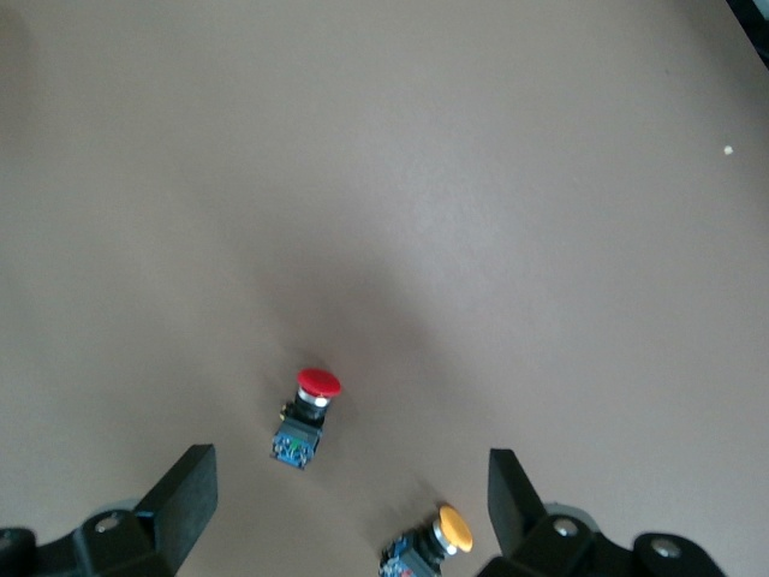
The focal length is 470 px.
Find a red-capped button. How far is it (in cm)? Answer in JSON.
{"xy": [319, 384], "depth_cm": 38.6}
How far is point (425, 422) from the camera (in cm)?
41.0
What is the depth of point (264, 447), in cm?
42.0
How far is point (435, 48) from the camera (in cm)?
38.2
